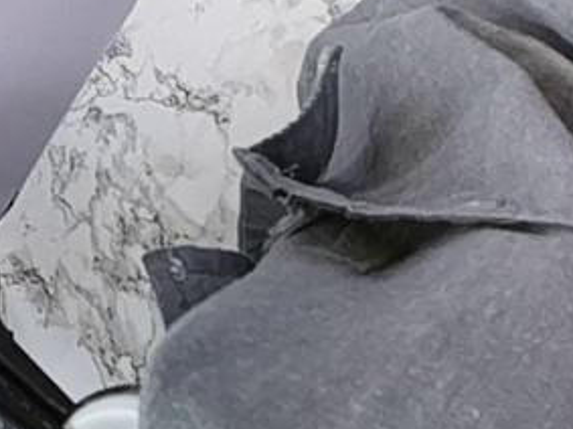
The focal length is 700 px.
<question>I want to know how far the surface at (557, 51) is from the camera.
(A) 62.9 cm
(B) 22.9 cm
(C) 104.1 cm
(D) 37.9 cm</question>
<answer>B</answer>
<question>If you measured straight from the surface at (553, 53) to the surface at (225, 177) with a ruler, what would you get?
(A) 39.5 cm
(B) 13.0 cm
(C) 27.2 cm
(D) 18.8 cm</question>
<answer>D</answer>
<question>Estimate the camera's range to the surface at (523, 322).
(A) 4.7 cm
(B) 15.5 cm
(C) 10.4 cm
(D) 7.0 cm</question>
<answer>C</answer>
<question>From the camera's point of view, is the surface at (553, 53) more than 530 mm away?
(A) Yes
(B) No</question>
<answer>B</answer>
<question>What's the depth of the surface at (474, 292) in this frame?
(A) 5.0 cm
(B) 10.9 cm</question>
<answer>B</answer>
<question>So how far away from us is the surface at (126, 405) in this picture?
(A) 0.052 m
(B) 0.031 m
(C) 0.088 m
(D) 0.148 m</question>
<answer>C</answer>
